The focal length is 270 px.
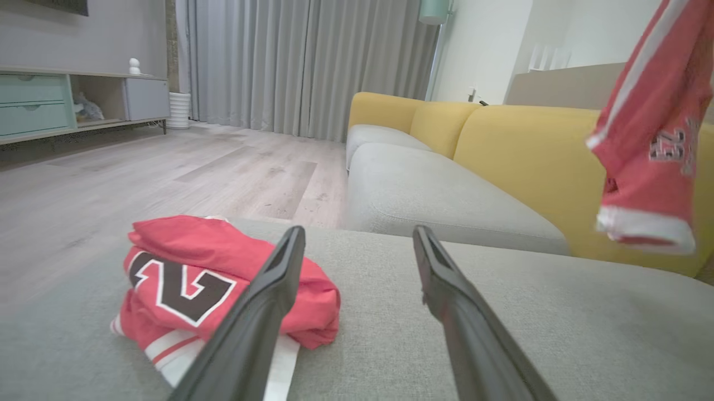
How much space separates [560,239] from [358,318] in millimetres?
714

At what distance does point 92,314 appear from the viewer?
224 mm

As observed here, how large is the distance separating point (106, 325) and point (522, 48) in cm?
215.2

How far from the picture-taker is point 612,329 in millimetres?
294

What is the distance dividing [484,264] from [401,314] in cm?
18.7

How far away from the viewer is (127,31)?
2220mm

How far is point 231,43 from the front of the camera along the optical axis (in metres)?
3.13

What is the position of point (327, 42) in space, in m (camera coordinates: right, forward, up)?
(-0.357, 3.189, 2.016)

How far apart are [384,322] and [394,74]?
361.4 cm

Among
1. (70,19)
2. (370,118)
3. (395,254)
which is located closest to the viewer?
(395,254)

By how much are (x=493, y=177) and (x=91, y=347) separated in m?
1.31

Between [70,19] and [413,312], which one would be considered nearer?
[413,312]

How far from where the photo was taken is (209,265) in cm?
20.1

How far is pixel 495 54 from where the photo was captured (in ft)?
6.20

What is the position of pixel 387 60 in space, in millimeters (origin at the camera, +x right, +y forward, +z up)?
(364, 3293, 1857)

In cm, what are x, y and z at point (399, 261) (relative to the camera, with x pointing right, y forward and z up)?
(5.6, 37.0, -6.6)

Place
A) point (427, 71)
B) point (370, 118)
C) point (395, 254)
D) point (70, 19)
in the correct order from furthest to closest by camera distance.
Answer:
1. point (427, 71)
2. point (370, 118)
3. point (70, 19)
4. point (395, 254)

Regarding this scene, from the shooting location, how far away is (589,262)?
0.47 m

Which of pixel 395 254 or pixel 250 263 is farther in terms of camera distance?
pixel 395 254

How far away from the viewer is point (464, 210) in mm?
710

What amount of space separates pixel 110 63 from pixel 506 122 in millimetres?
2950

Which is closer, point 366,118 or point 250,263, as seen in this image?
point 250,263

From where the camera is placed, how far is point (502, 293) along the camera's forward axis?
0.33m
